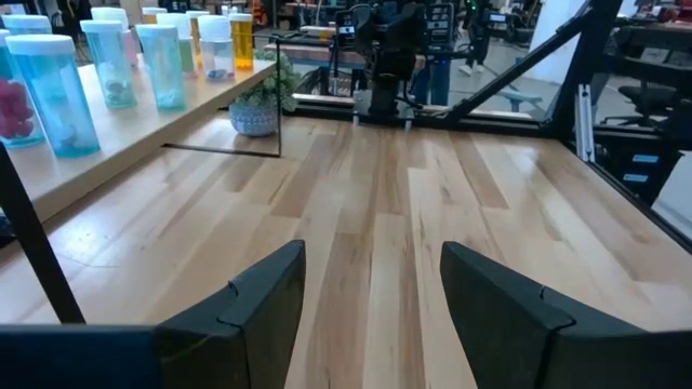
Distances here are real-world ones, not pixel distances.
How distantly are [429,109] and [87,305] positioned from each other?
66.3cm

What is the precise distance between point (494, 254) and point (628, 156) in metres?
0.549

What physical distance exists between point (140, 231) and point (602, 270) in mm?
491

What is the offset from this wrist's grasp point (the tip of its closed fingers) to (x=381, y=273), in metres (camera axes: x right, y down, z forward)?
(0.021, 0.055, 0.230)

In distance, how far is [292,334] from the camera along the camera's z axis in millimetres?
89

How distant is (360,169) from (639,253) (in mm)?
361

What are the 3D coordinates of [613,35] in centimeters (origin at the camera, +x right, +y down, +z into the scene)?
(56.1, -34.4, 73.3)

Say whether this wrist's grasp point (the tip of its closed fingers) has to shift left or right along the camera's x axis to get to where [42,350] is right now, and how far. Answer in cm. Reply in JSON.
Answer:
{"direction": "left", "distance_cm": 4.0}

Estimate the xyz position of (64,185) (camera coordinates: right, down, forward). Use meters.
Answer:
(-0.142, -0.006, 0.173)

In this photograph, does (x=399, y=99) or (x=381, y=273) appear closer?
(x=381, y=273)

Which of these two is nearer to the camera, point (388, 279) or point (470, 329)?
point (470, 329)

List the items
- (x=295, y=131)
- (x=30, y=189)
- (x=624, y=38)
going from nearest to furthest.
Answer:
(x=30, y=189), (x=295, y=131), (x=624, y=38)

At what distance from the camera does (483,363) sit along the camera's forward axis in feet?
0.268

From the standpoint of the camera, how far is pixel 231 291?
7.1cm

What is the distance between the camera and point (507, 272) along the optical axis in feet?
0.271

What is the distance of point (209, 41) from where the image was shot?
363 millimetres

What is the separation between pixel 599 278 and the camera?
35.1 centimetres

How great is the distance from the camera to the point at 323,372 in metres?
0.246

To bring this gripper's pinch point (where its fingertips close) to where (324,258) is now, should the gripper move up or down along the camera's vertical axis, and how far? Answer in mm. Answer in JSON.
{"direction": "down", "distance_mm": 43}

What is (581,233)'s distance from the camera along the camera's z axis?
1.373 ft

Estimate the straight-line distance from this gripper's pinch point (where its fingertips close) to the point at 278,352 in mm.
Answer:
45

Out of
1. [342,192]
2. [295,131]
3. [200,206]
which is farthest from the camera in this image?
[295,131]

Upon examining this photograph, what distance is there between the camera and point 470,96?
701 millimetres

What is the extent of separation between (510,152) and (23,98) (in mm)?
654

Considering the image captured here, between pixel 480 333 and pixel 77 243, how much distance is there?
40.4 cm

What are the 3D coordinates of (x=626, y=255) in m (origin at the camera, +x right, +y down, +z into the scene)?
(0.310, 0.065, 0.387)
